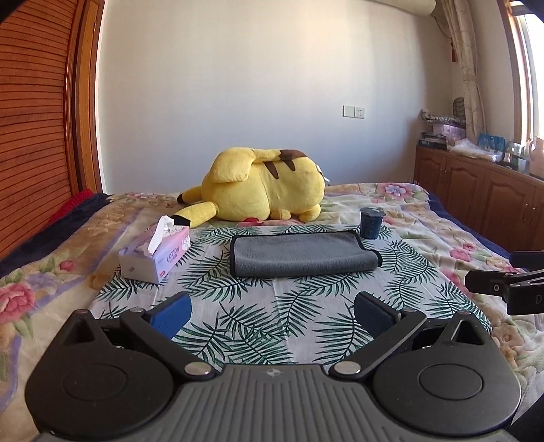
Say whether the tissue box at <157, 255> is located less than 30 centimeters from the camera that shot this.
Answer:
no
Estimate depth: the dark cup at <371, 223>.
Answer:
~58.7 centimeters
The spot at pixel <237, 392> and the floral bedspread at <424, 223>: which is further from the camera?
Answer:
the floral bedspread at <424, 223>
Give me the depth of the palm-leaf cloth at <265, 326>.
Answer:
~33.2 centimeters
